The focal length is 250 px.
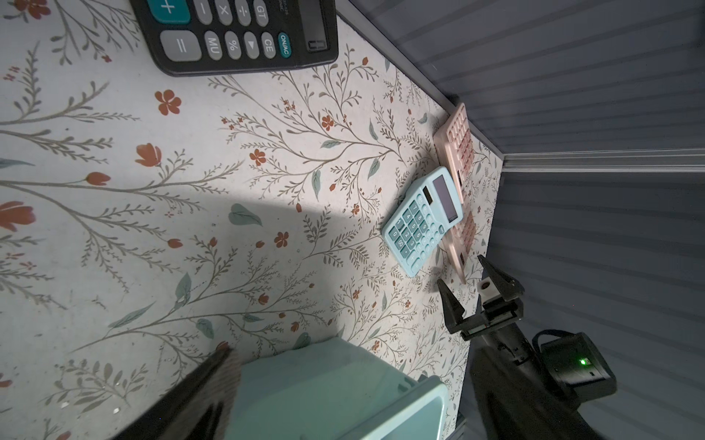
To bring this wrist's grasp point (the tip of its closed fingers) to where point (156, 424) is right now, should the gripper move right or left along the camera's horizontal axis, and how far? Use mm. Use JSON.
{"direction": "left", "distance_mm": 48}

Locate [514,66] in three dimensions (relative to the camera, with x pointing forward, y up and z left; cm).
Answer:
(35.7, 20.8, -23.6)

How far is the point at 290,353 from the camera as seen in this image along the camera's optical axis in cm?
27.5

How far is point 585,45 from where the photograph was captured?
0.978 ft

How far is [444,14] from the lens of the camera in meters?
0.297

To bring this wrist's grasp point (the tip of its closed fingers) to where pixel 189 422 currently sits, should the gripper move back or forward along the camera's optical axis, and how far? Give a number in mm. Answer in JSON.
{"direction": "back", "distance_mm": 26}

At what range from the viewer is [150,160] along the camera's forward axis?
183 millimetres

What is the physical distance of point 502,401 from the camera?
0.255 feet

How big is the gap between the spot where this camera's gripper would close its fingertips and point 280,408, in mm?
143

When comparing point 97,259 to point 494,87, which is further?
point 494,87

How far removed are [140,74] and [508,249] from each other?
813mm

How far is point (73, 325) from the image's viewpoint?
0.549ft

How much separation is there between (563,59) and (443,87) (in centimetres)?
16.8

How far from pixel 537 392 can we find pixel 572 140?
673mm

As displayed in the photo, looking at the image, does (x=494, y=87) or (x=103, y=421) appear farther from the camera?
(x=494, y=87)

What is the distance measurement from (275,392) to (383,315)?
220 mm

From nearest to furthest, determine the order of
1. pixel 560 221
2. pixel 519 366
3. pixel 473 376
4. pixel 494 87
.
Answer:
pixel 473 376, pixel 519 366, pixel 494 87, pixel 560 221

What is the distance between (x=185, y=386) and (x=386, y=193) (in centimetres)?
31.9

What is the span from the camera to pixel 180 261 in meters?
0.203

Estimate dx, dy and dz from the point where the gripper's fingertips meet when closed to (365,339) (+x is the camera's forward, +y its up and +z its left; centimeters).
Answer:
(28.1, -12.0, -2.2)

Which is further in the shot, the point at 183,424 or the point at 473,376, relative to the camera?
the point at 473,376

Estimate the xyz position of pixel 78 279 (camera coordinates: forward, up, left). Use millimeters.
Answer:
(166, -38, 184)

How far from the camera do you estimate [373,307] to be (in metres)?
0.380

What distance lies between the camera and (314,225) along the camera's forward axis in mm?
287

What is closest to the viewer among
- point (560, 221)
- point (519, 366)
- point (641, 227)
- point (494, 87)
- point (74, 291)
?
point (74, 291)

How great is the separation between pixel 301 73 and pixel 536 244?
707mm

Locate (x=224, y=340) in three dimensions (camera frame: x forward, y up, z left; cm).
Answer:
(23.5, -10.7, 12.1)
